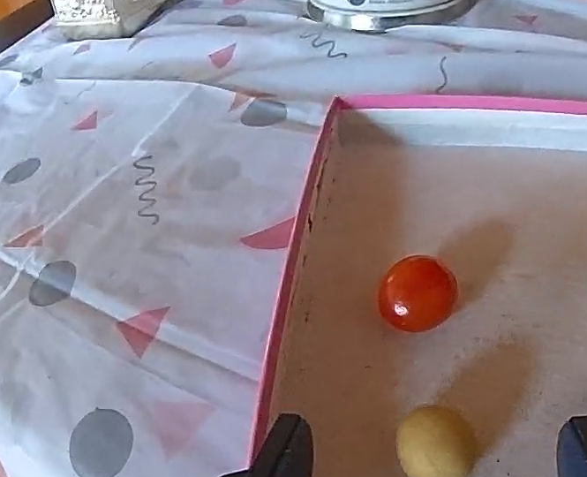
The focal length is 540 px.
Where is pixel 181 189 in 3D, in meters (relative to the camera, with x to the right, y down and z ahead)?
(-0.065, -0.028, 0.308)

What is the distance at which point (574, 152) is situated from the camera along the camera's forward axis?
27.7 centimetres

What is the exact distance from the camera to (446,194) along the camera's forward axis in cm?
26.4

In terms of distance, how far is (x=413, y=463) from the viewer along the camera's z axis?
149mm

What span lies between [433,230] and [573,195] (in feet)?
0.260

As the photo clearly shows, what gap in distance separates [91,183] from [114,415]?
173mm

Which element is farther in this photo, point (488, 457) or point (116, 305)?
point (116, 305)

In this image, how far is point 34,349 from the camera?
9.28 inches

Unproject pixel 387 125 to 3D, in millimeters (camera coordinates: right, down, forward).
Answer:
(51, -63, 297)

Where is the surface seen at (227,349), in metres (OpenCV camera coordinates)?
(-0.028, 0.044, 0.219)

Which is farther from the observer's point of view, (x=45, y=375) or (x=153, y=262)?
(x=153, y=262)

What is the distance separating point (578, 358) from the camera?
0.607 feet

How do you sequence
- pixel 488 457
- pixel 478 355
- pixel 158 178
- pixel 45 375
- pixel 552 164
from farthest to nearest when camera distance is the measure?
pixel 158 178, pixel 552 164, pixel 45 375, pixel 478 355, pixel 488 457

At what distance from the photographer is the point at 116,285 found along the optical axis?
0.842 ft

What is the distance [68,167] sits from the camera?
352 millimetres

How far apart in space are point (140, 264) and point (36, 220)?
0.100 m

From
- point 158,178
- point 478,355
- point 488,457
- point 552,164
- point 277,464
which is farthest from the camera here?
point 158,178

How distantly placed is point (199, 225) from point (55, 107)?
245 mm

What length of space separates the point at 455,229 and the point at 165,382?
0.147 metres

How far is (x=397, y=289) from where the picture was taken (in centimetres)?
19.7

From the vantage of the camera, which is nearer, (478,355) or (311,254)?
(478,355)

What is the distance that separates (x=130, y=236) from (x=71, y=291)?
4.4 centimetres

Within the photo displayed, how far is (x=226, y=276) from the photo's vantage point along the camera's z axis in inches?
9.83
